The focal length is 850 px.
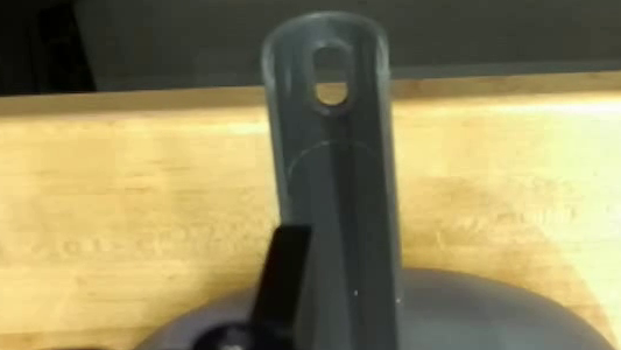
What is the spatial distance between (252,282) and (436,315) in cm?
7.9

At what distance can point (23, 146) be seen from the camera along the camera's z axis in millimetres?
302

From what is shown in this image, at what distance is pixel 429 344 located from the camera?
0.254 meters

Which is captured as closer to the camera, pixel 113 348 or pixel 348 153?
pixel 348 153

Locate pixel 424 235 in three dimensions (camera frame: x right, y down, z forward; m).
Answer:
(0.041, 0.022, 0.306)

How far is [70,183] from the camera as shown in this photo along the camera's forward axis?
12.03 inches

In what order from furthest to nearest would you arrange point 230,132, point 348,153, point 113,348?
1. point 113,348
2. point 230,132
3. point 348,153

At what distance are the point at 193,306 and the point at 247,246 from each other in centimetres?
3.1

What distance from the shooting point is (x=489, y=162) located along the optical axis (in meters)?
0.295

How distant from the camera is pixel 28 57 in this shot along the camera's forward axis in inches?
44.20

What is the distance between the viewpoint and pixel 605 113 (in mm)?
287

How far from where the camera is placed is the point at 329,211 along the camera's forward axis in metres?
0.211

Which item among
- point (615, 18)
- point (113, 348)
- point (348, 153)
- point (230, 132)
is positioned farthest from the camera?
point (615, 18)

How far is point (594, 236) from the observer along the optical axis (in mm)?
302

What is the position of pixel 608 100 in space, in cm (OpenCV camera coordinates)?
(10.3, -2.6, 28.8)

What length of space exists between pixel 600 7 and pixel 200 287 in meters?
1.053

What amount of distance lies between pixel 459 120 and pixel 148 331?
0.454 feet

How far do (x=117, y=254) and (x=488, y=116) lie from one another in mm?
141

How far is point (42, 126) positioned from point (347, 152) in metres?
0.135

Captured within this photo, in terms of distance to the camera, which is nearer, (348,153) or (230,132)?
(348,153)

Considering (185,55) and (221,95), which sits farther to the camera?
(185,55)

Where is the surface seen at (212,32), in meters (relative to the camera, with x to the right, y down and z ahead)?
(-0.141, -0.209, 1.270)

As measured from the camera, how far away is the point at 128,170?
0.303m
